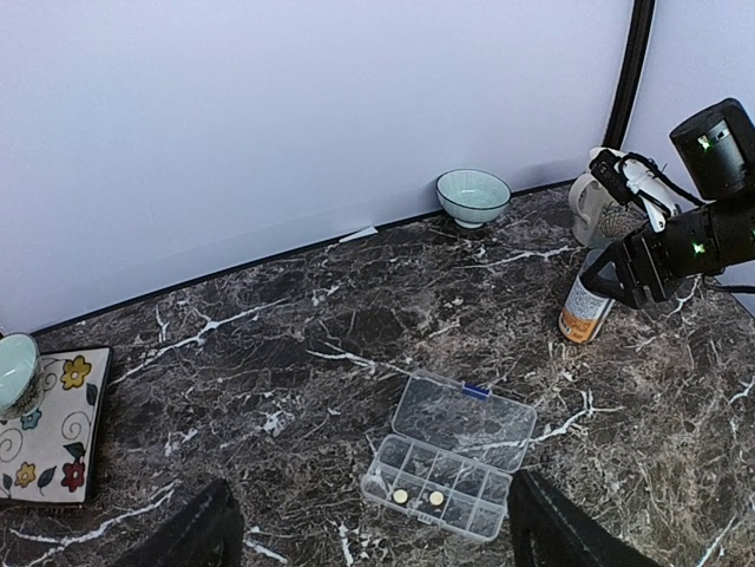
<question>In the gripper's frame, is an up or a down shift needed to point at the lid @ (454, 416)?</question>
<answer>down</answer>
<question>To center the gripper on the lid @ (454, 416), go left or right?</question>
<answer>right</answer>
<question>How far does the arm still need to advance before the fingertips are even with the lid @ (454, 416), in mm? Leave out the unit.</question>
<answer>239</answer>
